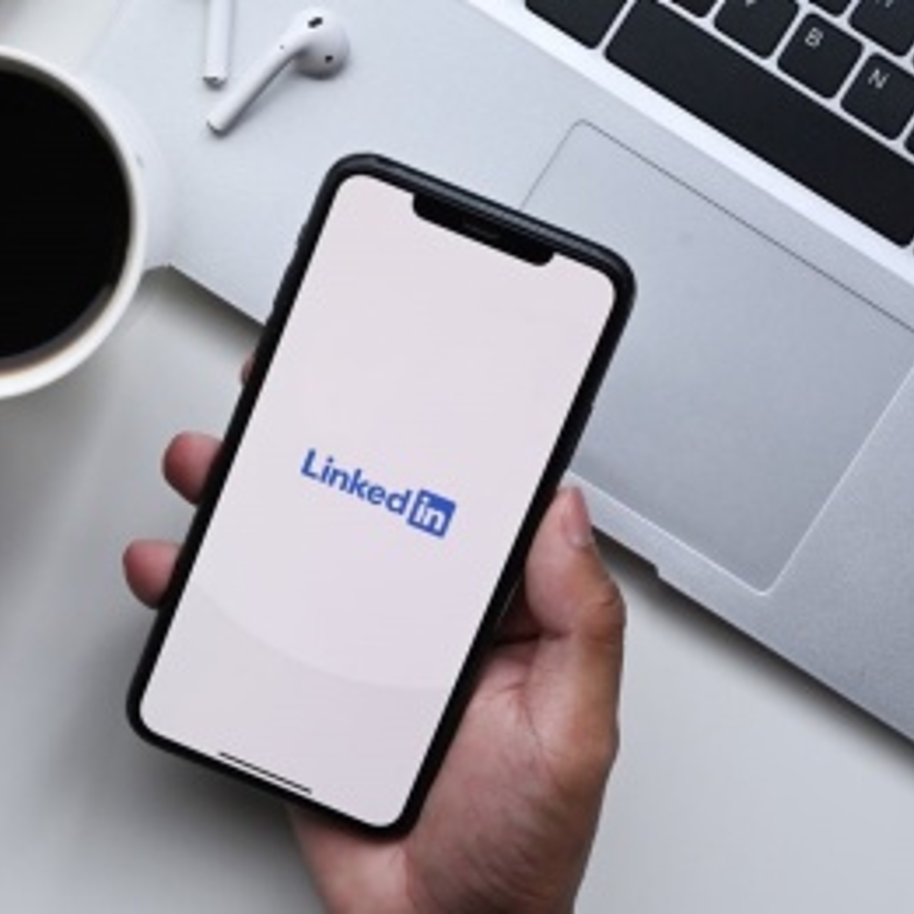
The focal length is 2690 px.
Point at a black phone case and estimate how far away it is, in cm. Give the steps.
Position in the image: (576, 421)
Opposite edges: (260, 786), (499, 204)
Size in the image = sqrt((499 - 260)**2 + (786 - 204)**2) = 629 px
True size ~ 15.4 cm
Distance from the camera = focal length * true size / size in the image = 2690 * 15.4 / 629 = 65.9 cm
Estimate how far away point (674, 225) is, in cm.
70.4
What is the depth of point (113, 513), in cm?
72.6
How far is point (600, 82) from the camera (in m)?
0.70
